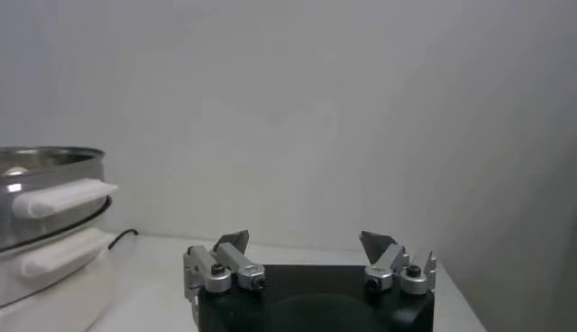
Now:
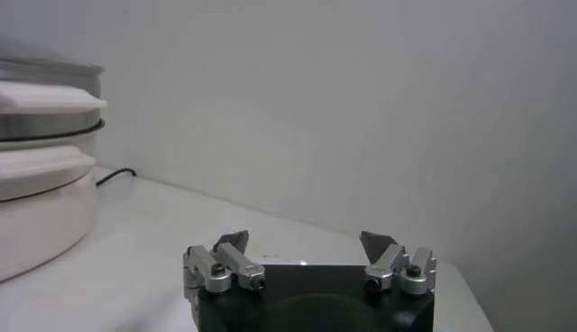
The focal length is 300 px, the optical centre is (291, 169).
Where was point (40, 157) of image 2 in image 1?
[71, 245]
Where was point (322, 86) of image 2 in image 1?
[294, 127]
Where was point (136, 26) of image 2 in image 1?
[119, 99]
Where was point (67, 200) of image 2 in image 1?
[92, 275]
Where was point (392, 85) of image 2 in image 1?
[354, 117]
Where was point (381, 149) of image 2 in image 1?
[356, 172]
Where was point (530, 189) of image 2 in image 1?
[486, 185]
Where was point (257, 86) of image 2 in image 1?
[237, 135]
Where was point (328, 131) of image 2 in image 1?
[307, 164]
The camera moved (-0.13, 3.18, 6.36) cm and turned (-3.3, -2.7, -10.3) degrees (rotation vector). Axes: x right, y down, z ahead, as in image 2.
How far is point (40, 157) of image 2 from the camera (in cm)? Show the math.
Same point in image 1: (71, 245)
Lens distortion: small
Corrected for the turn = (71, 245) rotated by (3.3, 2.7, 10.3) degrees = (86, 187)
Shift in x = 86 - 40 = 46 px
Pixels from centre = 86 - 291 = -205 px
Depth = (focal length * move right - pixels from centre * move ahead) / shift = (300 * (-0.13) - (-205) * 6.36) / 46 = (-39 - (-1303.8)) / 46 = 1264.8 / 46 = 27.5 cm
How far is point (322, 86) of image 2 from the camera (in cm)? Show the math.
Same point in image 1: (294, 127)
Lens distortion: small
Corrected for the turn = (294, 127) rotated by (3.3, 2.7, 10.3) degrees = (317, 112)
Shift in y = 112 - 86 = 26 px
Pixels from centre = 112 - 169 = -57 px
Depth = (focal length * move down - pixels from centre * move ahead) / shift = (300 * 3.18 - (-57) * 6.36) / 26 = (954 - (-362.52)) / 26 = 1316.52 / 26 = 50.6 cm
